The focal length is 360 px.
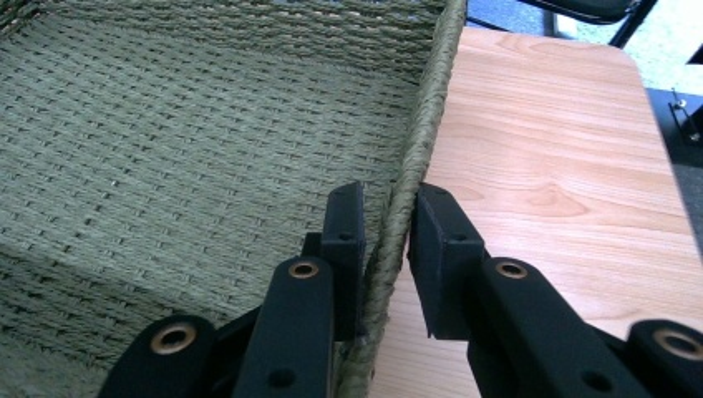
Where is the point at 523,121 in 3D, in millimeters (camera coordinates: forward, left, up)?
(266, -127, 57)

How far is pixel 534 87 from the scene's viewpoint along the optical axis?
0.286 metres

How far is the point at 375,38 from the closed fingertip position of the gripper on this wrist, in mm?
190

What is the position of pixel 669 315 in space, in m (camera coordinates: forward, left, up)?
(0.194, -0.172, -0.064)

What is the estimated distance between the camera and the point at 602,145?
25.5cm

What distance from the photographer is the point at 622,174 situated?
0.793 feet

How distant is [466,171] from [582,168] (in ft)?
0.266

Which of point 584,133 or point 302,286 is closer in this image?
point 302,286

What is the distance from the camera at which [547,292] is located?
0.211ft

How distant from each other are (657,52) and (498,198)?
168.6 cm

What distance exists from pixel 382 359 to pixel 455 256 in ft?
0.420

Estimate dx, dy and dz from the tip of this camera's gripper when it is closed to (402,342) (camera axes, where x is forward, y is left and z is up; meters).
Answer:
(0.074, -0.018, -0.068)

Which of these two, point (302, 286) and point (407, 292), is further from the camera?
point (407, 292)

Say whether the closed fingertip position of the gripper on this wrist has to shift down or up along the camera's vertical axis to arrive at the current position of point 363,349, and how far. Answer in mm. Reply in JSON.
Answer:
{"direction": "down", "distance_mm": 26}

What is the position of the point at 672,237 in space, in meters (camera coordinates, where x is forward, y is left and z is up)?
(0.218, -0.196, -0.024)

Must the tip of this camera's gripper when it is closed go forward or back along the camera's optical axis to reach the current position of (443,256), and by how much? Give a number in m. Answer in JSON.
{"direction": "back", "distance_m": 0.037}

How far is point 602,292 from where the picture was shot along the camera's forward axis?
20.0cm

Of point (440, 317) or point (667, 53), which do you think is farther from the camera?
point (667, 53)

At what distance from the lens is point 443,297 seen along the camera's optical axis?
77 mm

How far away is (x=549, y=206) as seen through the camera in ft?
0.748

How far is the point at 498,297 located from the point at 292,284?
37mm

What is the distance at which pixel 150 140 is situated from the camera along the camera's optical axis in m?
0.238

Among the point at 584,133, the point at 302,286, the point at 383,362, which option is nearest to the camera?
the point at 302,286

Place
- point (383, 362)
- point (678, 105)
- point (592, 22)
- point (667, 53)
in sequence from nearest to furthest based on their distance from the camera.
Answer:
point (383, 362) < point (592, 22) < point (678, 105) < point (667, 53)

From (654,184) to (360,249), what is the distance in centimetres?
25.6

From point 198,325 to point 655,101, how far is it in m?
1.648

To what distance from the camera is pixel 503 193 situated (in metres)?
0.232
